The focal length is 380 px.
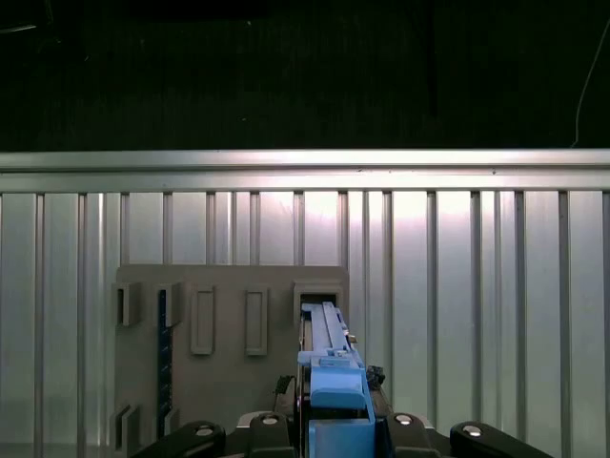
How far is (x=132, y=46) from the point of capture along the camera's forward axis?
1119 mm

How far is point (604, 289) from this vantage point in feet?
1.09

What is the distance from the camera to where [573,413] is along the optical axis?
1.092ft

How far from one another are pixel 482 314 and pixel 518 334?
3.7 cm

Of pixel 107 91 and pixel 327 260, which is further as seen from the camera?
pixel 107 91

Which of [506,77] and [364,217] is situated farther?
[506,77]

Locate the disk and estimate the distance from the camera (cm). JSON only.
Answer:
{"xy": [327, 343], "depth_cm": 17.7}

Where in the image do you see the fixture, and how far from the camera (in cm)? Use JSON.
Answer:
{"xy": [230, 363], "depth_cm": 32.8}

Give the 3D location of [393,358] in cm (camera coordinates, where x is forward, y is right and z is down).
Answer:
(33.5, 7.8, 11.1)

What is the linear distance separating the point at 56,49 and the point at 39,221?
107.9 cm

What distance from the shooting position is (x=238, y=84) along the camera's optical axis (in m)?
1.11

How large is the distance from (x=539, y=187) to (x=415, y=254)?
5.05 inches

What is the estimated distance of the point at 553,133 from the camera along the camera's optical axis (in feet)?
3.63

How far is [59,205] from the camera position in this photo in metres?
0.34

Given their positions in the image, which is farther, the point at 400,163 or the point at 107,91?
the point at 107,91

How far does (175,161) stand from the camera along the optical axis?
337 mm

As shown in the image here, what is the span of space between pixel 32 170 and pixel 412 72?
1.04 meters

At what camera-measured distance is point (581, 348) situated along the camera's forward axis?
333 mm

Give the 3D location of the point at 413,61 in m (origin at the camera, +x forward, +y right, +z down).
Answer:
(1.110, 0.320, -0.508)
